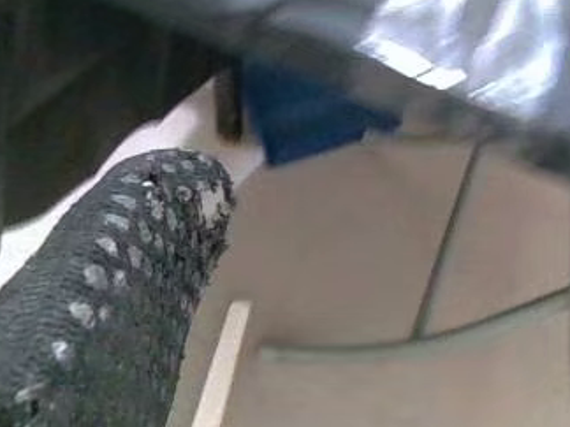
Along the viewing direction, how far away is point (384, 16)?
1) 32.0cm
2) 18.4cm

2)

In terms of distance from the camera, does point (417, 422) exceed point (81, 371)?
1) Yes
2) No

1)

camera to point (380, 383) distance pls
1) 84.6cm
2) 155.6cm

1)

